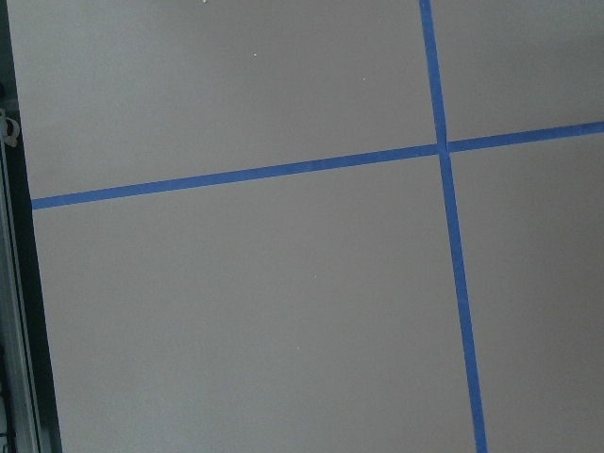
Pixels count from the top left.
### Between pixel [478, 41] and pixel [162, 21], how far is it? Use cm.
It's about 29 cm.

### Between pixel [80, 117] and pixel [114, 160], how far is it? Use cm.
It's about 5 cm.

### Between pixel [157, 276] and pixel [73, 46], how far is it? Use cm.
It's about 23 cm.

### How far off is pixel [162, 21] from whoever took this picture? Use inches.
It's 16 in away.

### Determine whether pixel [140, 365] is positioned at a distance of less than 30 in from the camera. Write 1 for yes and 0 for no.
1

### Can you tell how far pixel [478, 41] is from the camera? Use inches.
Maybe 15 in.

